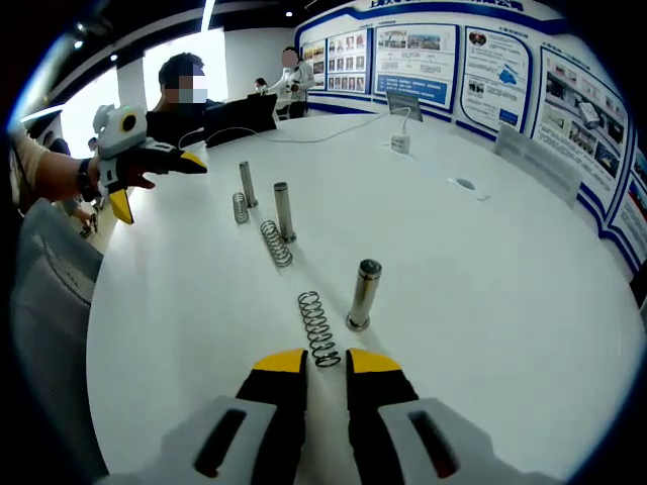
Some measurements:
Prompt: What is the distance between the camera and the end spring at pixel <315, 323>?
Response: roughly 5.5 inches

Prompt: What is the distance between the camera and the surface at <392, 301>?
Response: roughly 6.0 inches

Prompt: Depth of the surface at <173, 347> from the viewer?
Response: roughly 4.6 inches

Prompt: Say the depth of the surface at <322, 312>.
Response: roughly 5.7 inches

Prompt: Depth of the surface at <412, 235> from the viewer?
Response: roughly 8.2 inches

